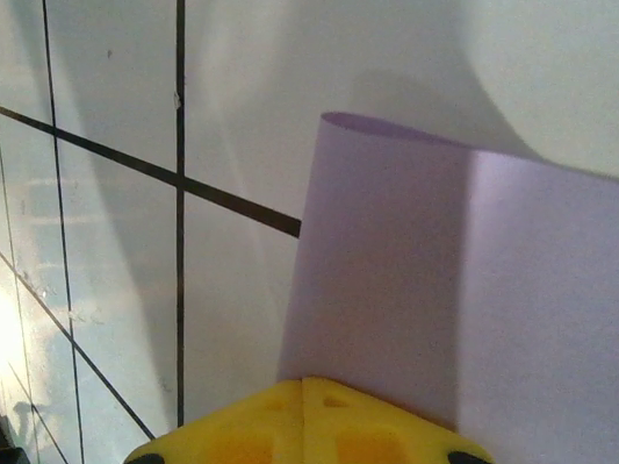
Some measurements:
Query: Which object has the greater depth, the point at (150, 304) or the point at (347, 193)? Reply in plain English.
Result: The point at (150, 304) is further away.
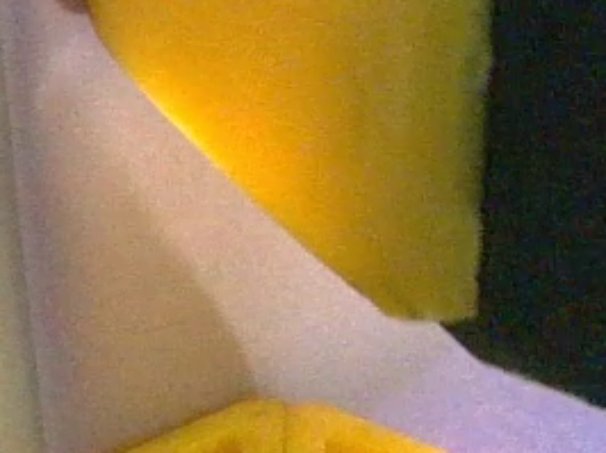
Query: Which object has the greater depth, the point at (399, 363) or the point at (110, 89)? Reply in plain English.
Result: The point at (399, 363) is further away.
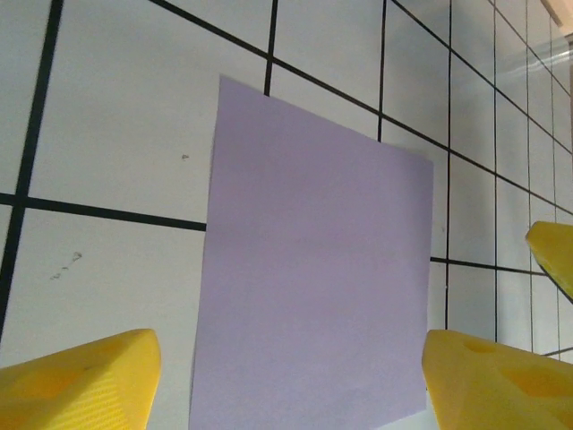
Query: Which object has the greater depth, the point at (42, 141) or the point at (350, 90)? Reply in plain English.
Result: The point at (350, 90) is further away.
